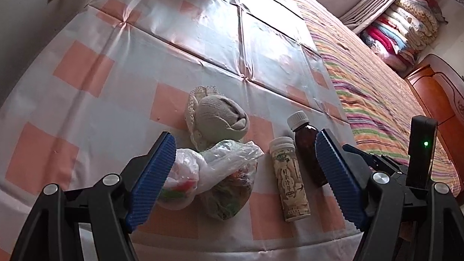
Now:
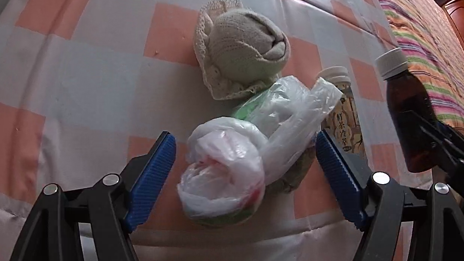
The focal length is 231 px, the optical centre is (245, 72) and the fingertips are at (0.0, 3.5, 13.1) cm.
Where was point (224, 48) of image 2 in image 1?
[206, 119]
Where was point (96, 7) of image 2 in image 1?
[116, 78]
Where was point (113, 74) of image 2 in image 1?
[130, 128]
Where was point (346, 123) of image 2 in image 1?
[289, 175]
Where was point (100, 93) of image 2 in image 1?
[120, 139]
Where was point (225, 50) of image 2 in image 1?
[206, 120]
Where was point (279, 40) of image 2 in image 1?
[241, 117]
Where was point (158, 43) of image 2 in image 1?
[159, 112]
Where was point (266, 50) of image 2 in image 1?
[233, 123]
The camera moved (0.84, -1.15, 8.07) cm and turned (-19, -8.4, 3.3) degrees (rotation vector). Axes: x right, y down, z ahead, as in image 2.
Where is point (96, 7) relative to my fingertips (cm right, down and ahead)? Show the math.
Match in image 1: (116, 78)
Lens distortion: too large to triangulate
Estimated depth ≈ 14.4 cm
Right of the camera ≈ -11.4 cm
Down from the camera ≈ -4.9 cm
From the fingertips = (right, down, depth) − fingertips = (-11.4, -4.9, 14.4) − (0.0, 3.5, 13.1) = (-11.4, -8.4, 1.3) cm
Between the fingers? no
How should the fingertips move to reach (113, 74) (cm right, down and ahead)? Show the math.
Match in image 1: (130, 128)
Lens distortion: large, but it mostly cancels out here
Without the rotation = (130, 128) rotated by (19, 8.4, -3.3) degrees = (173, 54)
Disparity in x = 173 − 113 = 60 px
Pixels from centre = 173 − 245 = -72 px
Depth = (focal length × move right − pixels from centre × move ahead) ÷ disparity = (231 × 0.84 − (-72) × 8.07) ÷ 60 = (194.04 − (-581.04)) ÷ 60 = 775.08 ÷ 60 = 12.9 cm
Right of the camera ≈ -8.4 cm
Down from the camera ≈ 0.1 cm
From the fingertips = (right, down, depth) − fingertips = (-8.4, 0.1, 12.9) − (0.0, 3.5, 13.1) = (-8.4, -3.4, -0.2) cm
Between the fingers? no
